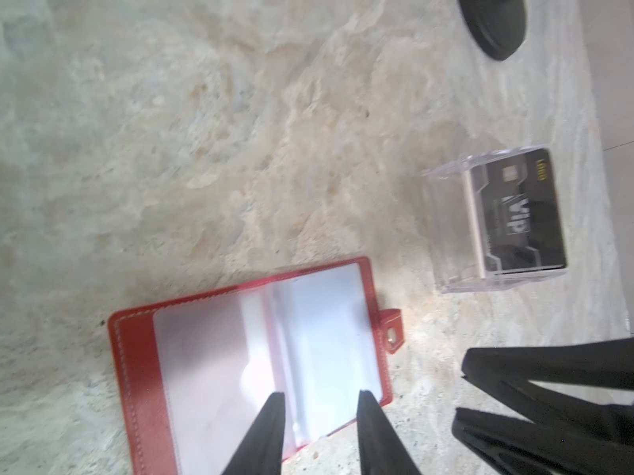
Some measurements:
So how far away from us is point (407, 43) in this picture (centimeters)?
24.7 centimeters
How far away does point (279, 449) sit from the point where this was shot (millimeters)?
72 millimeters
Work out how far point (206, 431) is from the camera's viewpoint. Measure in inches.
5.5 inches
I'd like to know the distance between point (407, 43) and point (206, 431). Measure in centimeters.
31.5 centimeters
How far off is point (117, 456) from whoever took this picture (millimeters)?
121 millimeters
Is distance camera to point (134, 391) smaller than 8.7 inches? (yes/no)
yes
